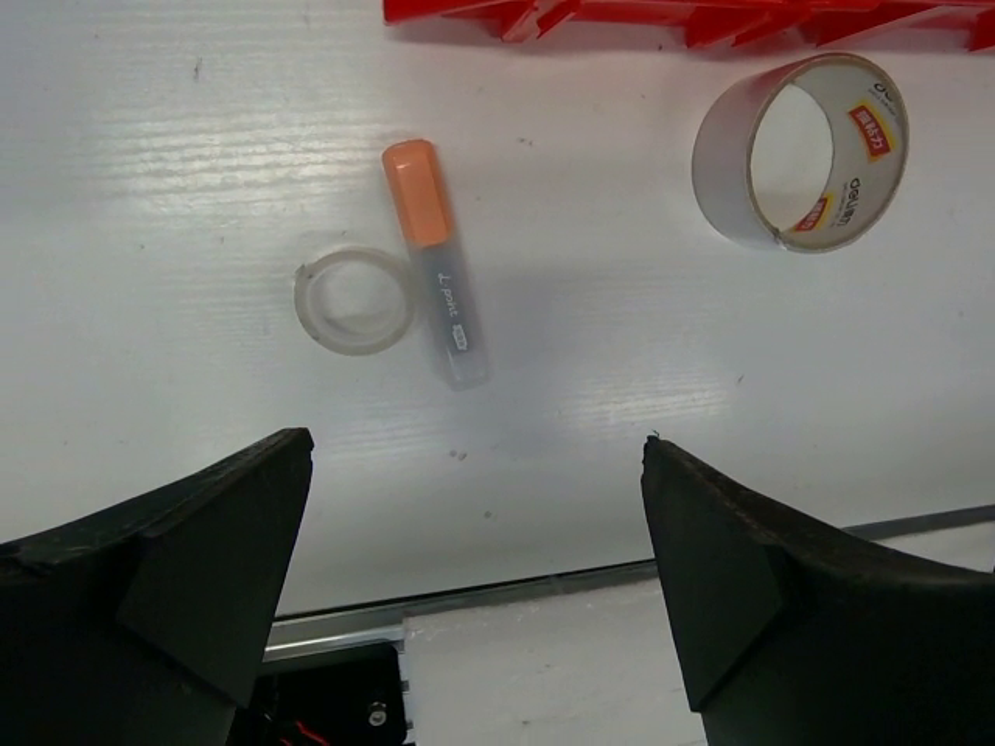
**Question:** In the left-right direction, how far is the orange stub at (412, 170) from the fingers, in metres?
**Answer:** Approximately 0.032 metres left.

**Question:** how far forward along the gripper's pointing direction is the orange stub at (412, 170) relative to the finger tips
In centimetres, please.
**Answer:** About 15.6 centimetres.

